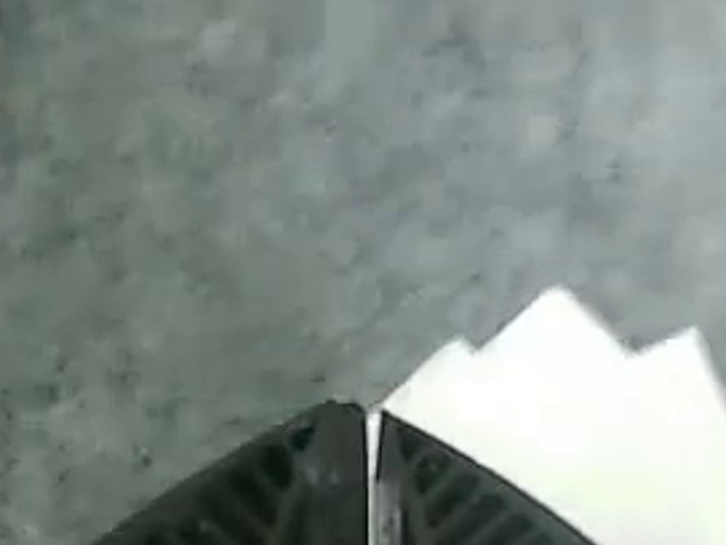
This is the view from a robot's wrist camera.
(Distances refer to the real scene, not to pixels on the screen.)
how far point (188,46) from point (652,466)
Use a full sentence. The estimated distance from point (652,466) to point (188,46) is 3.3 in.
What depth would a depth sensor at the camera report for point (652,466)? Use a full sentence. The estimated depth of point (652,466) from the camera is 6.2 in.
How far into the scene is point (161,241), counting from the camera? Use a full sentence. The scene depth at point (161,241) is 6.3 in.
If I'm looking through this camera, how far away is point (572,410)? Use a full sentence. Point (572,410) lies at roughly 6.2 in from the camera.
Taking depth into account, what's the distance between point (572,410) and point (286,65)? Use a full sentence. The vector from point (572,410) to point (286,65) has a length of 2.4 in.
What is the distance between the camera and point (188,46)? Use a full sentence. Point (188,46) appears at a camera distance of 6.3 in.
